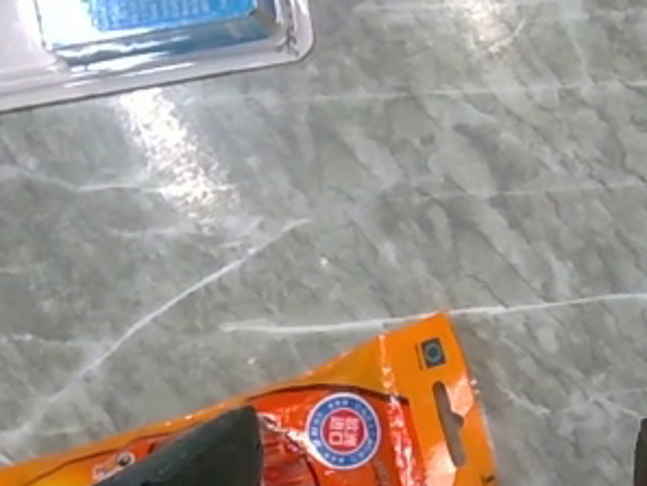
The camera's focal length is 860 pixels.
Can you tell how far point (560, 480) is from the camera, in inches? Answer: 11.7 in.
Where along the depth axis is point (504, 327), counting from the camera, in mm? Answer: Roughly 297 mm.
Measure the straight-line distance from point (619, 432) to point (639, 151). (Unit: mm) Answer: Approximately 100 mm.
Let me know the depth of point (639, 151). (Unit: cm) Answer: Roughly 28.7 cm.
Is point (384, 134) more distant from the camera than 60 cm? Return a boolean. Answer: False
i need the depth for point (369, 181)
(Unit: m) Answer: I'd estimate 0.303 m.
